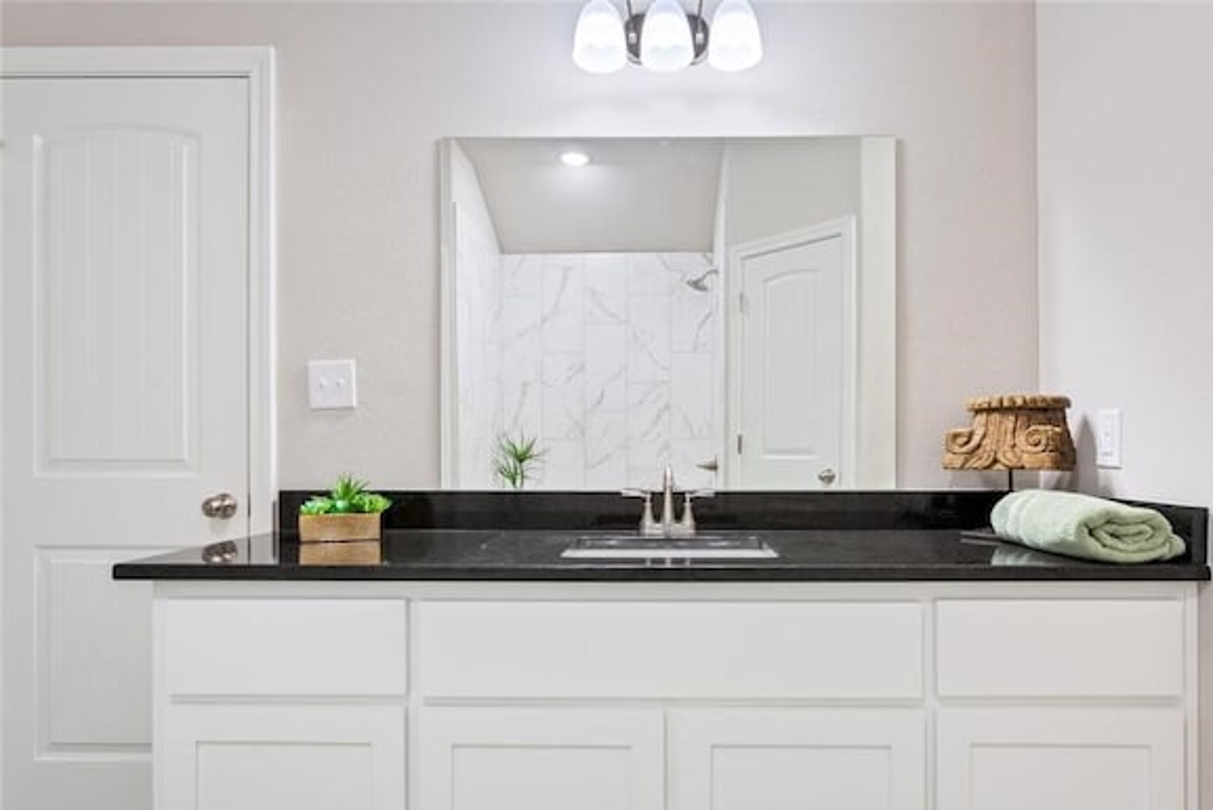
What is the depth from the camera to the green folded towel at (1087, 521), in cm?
144.6
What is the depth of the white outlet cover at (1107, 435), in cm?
173.7
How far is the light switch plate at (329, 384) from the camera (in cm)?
201.6
